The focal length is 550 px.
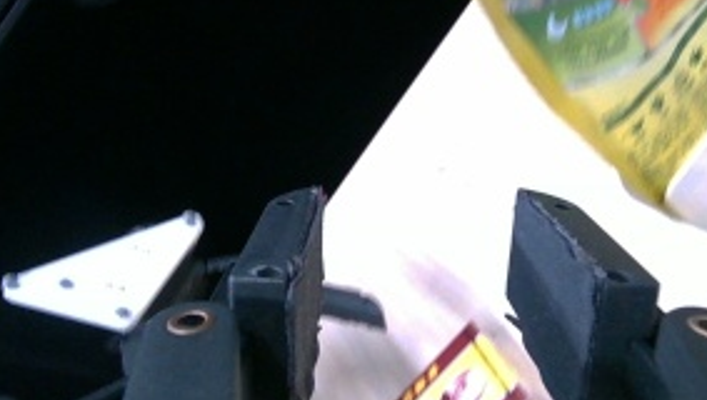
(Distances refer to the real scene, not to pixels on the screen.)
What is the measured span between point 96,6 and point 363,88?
0.516m

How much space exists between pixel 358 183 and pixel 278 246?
432 millimetres

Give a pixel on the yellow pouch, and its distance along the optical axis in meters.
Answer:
[645,18], 0.183 meters

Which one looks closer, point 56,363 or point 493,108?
point 493,108

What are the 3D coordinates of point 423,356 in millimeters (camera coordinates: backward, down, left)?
(-350, 100, -45)

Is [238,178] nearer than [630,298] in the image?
No

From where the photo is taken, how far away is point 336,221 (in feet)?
1.658

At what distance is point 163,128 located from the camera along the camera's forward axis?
1.008 m

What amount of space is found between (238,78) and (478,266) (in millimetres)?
790

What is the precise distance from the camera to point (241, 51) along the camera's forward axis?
1.016 metres

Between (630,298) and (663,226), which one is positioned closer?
(630,298)

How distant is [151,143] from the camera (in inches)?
39.67

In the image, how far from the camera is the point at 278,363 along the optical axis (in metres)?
0.072

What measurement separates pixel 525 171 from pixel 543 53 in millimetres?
197

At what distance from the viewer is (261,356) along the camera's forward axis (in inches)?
2.84

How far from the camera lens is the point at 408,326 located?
0.373 metres

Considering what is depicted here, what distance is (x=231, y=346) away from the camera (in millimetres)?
65

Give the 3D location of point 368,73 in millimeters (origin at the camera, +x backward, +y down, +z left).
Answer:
(-1136, -265, -32)
